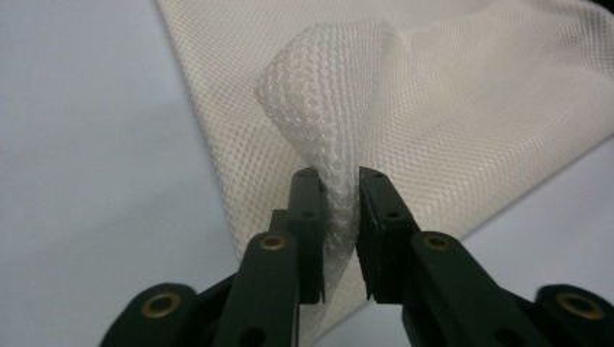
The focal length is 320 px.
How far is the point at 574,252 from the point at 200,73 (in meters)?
0.280

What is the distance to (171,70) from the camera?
206mm

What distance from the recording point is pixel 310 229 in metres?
0.077

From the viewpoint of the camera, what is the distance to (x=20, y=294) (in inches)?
5.23

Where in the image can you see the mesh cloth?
[449,123]

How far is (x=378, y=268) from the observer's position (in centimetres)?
7.7

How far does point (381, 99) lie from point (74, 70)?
0.196 metres

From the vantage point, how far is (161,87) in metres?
0.198

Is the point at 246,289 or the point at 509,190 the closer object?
the point at 246,289

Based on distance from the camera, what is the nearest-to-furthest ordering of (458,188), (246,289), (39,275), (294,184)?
(246,289), (294,184), (39,275), (458,188)

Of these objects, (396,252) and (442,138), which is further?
(442,138)

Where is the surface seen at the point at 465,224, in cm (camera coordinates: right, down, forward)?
(9.9, 3.2, 19.5)

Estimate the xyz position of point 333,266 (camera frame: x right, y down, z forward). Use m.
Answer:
(0.009, 0.030, 0.102)

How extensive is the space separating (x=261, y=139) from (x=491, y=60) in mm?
231

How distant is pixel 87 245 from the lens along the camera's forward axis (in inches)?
5.81

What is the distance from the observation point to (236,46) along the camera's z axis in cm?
22.2

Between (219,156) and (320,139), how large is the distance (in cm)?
8.7

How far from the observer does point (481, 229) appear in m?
0.205
